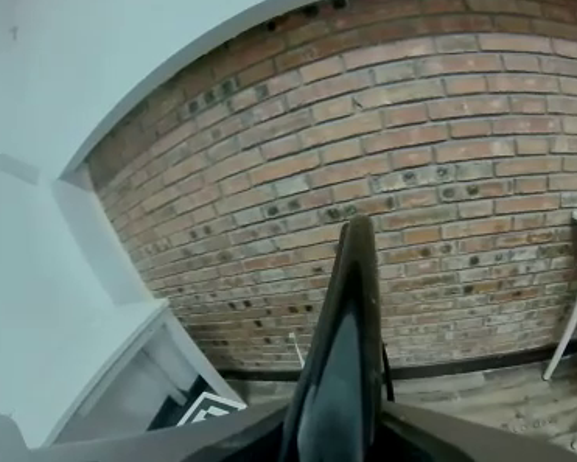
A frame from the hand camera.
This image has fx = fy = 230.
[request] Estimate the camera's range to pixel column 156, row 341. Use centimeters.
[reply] That's 112.8 cm.
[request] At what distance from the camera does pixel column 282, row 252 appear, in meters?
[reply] Around 0.815 m.
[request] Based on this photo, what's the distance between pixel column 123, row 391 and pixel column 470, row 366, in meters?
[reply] Roughly 1.719 m.
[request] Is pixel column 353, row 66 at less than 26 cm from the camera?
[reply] No
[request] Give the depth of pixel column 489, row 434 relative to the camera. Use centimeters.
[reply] The camera is 4.0 cm from pixel column 489, row 434.
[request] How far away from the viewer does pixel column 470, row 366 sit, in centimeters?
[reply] I'd say 70.5 cm.
